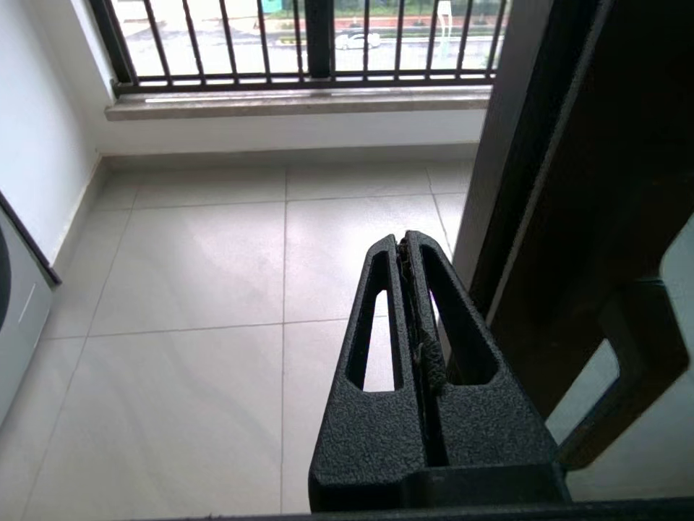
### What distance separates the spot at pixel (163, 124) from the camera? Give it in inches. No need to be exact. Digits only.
70

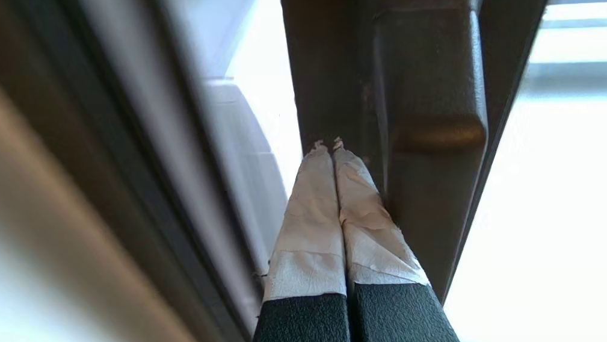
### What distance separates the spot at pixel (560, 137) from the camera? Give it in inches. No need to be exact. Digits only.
60

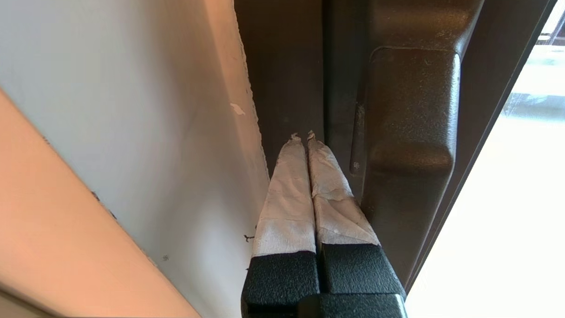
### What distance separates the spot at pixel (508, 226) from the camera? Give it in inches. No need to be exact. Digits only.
45

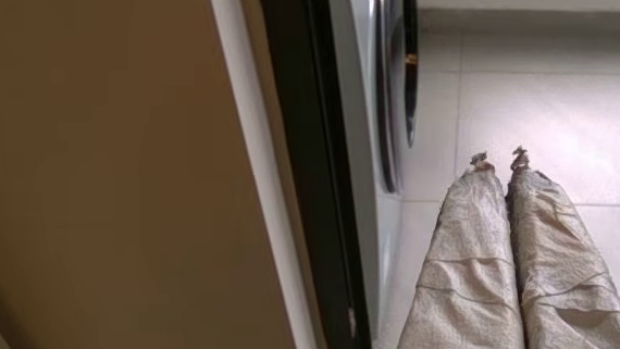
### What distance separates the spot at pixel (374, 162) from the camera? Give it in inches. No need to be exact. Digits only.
42

